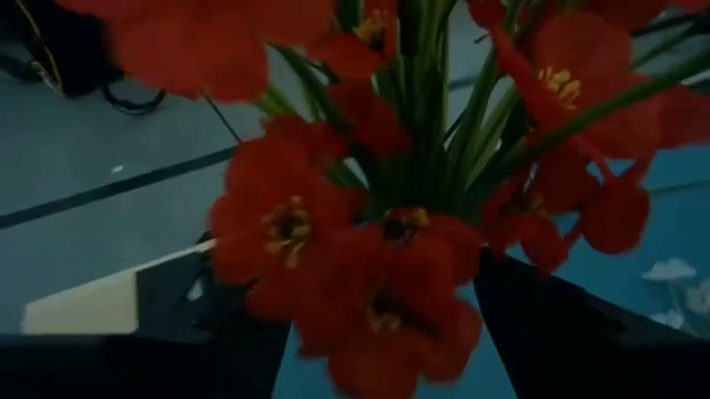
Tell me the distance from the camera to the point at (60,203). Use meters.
1.48 m.
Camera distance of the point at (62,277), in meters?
1.28 m.
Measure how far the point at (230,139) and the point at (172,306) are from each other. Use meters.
1.47 m.
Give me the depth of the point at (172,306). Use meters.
0.31 m.
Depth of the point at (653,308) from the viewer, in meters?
0.32 m.
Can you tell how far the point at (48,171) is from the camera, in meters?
1.59 m.
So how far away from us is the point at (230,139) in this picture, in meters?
1.67 m.
